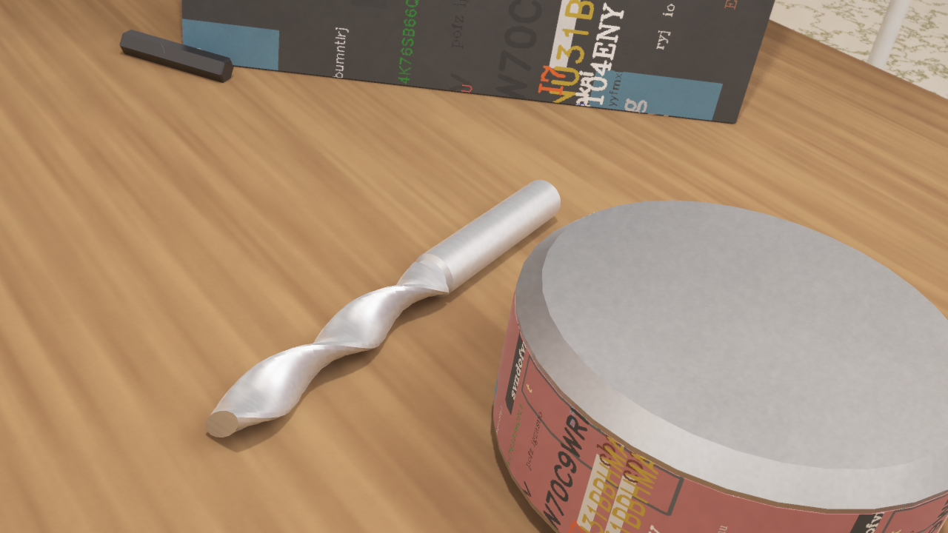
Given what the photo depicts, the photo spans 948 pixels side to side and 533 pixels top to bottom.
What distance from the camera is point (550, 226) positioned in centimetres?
25.7

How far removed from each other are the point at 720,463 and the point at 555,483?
3.1 centimetres

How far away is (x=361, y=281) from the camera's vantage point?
22.4cm

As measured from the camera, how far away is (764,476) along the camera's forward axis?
141 mm

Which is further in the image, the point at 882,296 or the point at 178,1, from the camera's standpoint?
the point at 178,1

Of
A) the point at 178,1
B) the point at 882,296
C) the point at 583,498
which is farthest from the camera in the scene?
the point at 178,1

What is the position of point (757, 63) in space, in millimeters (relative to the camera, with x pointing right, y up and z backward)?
(113, 81, -385)

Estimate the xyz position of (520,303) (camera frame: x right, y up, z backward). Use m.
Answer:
(0.008, -0.007, -0.171)

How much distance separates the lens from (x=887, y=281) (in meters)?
0.188

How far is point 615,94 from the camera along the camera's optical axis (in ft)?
1.057

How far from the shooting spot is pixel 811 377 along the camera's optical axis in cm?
15.9

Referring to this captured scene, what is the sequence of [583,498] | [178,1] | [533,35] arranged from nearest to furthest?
[583,498]
[533,35]
[178,1]

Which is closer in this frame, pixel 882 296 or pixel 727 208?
pixel 882 296

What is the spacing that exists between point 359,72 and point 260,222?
0.306 feet

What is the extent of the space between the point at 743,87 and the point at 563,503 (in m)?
0.204

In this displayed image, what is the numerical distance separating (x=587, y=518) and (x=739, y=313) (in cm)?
4.6

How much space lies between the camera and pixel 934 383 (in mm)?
162

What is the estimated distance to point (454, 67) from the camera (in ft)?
1.033

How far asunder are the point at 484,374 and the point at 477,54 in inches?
5.61

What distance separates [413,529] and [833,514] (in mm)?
68

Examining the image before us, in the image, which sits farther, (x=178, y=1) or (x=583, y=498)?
(x=178, y=1)

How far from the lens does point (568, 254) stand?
0.180 metres

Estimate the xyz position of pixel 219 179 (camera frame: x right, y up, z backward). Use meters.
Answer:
(-0.066, 0.023, -0.253)
